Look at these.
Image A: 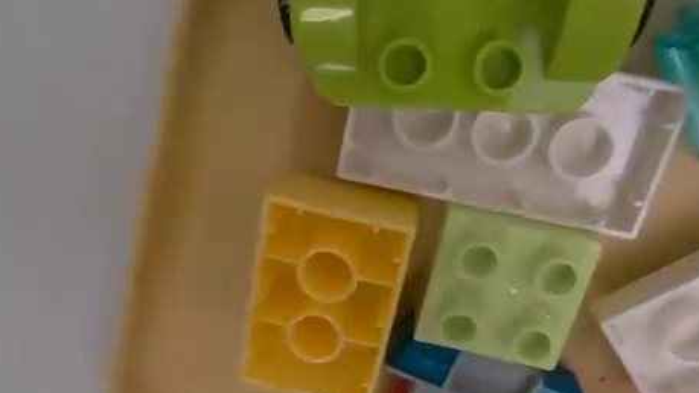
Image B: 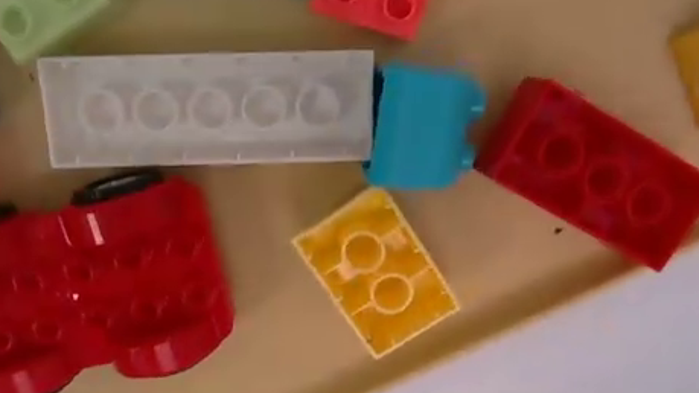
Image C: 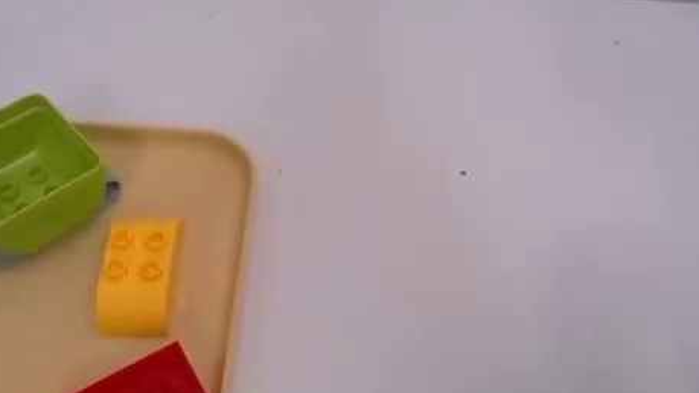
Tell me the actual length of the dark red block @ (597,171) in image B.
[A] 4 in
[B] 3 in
[B] 3 in

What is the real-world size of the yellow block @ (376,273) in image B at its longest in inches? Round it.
2 in

